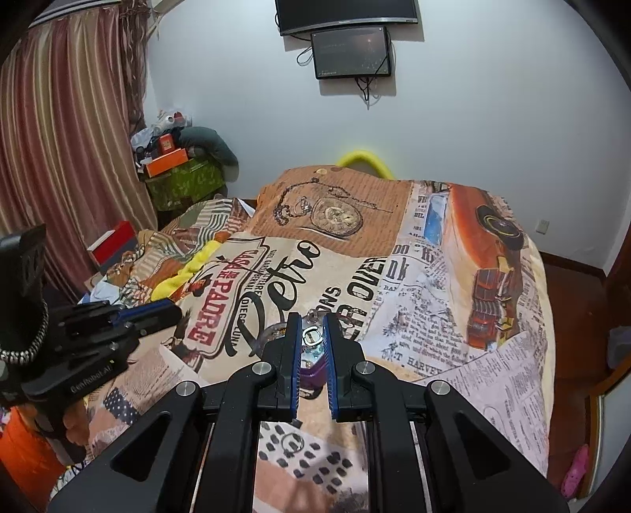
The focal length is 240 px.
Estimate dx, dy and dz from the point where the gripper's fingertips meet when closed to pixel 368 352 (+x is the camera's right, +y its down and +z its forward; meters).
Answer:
(0.070, 0.070, 0.136)

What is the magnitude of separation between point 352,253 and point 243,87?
1.422 meters

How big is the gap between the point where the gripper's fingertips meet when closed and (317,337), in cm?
16.0

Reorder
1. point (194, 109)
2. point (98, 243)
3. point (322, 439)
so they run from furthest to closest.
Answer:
1. point (194, 109)
2. point (98, 243)
3. point (322, 439)

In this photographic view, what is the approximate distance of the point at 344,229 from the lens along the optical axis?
56.2cm

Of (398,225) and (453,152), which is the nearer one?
(398,225)

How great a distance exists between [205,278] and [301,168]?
1.636 feet

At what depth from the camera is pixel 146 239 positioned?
0.909 meters

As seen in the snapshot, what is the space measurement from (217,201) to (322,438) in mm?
1094

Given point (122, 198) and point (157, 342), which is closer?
point (157, 342)

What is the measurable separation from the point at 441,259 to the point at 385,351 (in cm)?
27.4

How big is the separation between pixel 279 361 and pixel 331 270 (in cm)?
33.9

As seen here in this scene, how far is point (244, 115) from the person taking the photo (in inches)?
53.85

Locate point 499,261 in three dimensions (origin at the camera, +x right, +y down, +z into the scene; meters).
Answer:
(0.421, 0.002, 0.415)

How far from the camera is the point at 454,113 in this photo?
2.950ft

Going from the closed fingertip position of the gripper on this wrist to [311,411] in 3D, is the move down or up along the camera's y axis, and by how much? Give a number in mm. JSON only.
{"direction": "down", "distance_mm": 114}

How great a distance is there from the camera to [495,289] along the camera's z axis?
38.4cm

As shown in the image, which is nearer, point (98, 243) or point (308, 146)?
point (98, 243)

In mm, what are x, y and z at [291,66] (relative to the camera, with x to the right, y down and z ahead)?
(-93, -1111, 1061)

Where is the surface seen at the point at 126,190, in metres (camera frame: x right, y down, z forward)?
(-1.341, -0.528, 1.389)

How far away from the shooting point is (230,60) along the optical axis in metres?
1.124

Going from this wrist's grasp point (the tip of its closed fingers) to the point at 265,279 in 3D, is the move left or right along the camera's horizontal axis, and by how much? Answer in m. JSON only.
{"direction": "left", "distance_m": 0.072}

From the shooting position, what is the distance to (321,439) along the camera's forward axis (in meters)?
0.187

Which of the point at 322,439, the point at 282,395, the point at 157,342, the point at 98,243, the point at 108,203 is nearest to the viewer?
the point at 282,395

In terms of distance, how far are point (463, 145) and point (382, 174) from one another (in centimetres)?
50.1

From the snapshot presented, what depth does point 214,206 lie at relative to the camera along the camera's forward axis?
1081mm

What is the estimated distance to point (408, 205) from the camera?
0.640m
